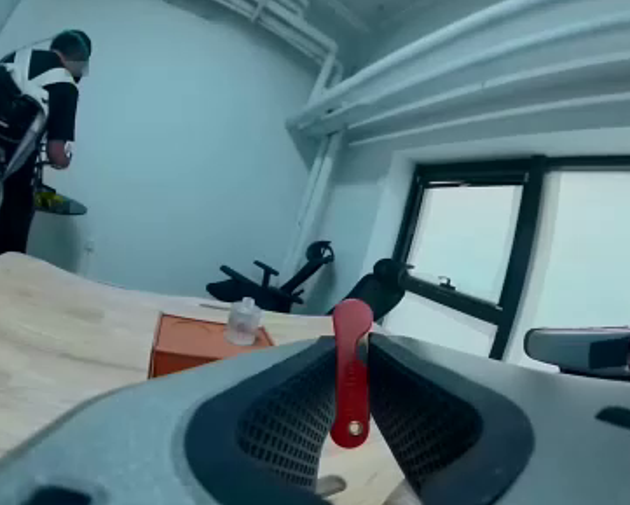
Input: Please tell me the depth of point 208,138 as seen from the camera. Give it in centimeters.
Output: 205.3 centimeters
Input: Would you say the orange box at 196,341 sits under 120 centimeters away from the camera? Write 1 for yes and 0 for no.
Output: 1
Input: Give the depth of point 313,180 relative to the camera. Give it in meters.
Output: 2.232 meters
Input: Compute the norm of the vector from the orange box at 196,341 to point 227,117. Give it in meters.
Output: 2.141 meters
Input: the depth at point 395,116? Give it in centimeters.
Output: 158.8 centimeters
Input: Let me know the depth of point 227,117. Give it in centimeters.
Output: 207.8 centimeters
